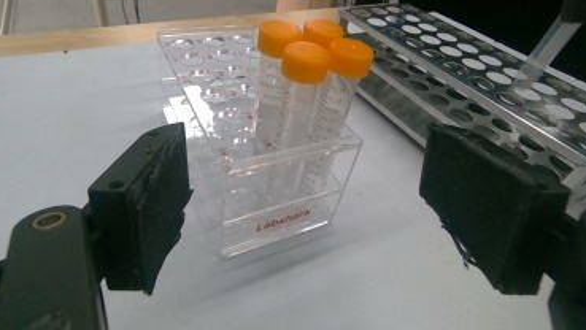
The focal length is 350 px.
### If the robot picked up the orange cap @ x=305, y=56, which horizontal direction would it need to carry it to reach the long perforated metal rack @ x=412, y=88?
right

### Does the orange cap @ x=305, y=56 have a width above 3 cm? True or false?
false

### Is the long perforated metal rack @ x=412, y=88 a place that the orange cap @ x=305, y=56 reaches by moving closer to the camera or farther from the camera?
farther

